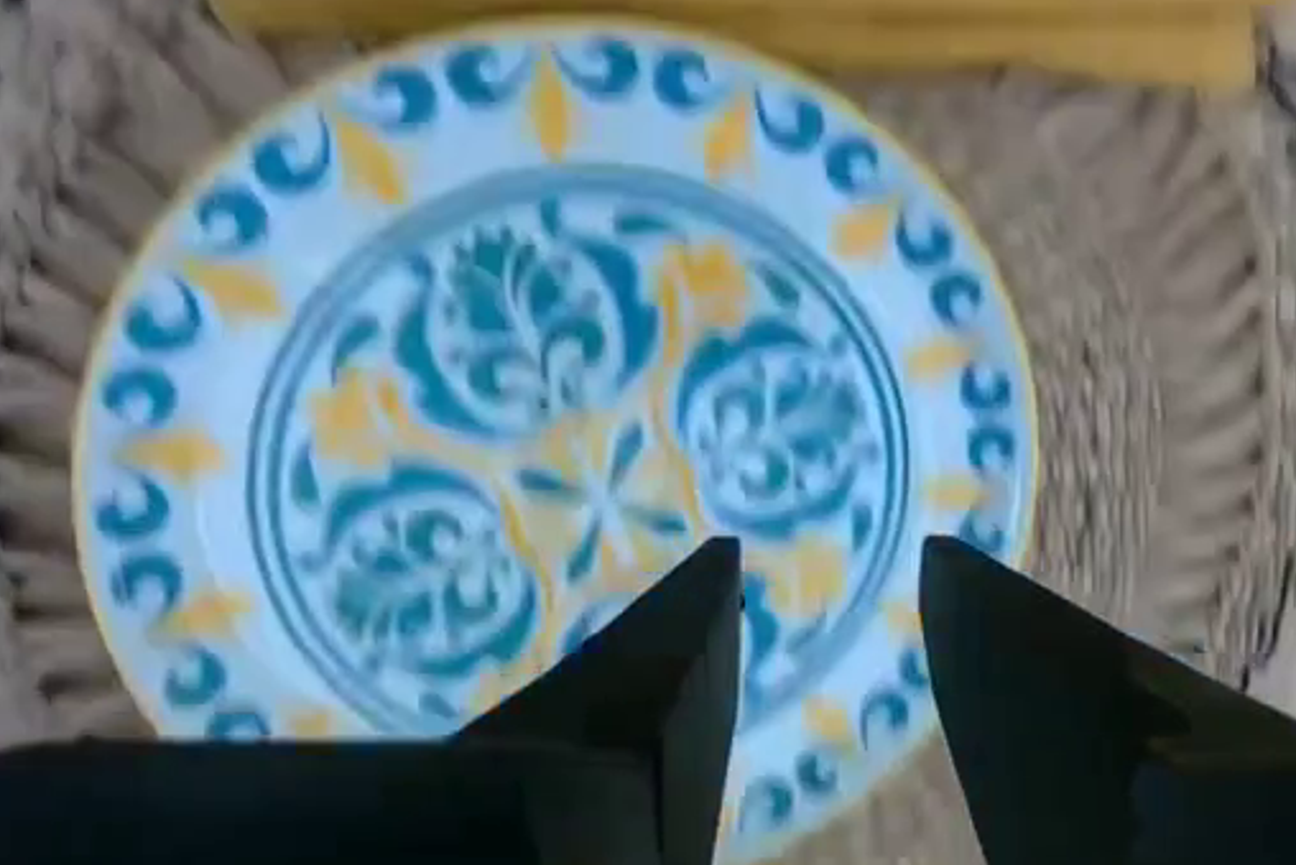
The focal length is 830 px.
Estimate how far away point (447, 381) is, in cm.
17.8
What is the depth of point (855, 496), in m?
0.206
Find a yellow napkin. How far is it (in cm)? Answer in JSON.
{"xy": [1111, 19], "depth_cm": 19.8}
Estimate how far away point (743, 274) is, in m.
0.184
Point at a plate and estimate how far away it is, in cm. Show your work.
Position in the image: (559, 312)
Endpoints: (109, 311), (1030, 519)
Size in the image = sqrt((1030 - 109)**2 + (519 - 311)**2) = 944 px
True size ~ 20.2 cm
Depth = focal length * true size / size in the image = 830 * 20.2 / 944 = 17.8 cm
